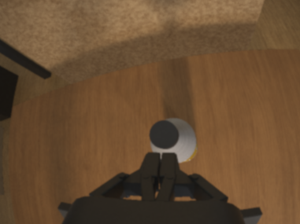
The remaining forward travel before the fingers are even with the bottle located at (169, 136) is 0.049 m.
